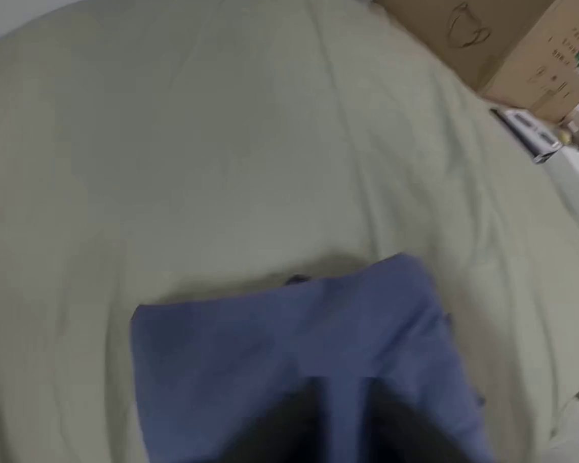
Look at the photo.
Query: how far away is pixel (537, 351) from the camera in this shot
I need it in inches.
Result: 8.6 in.
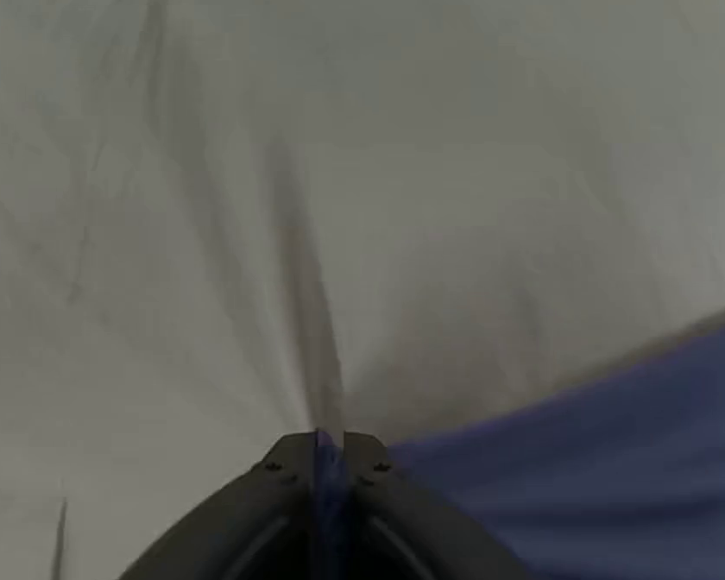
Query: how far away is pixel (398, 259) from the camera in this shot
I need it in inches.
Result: 5.7 in.
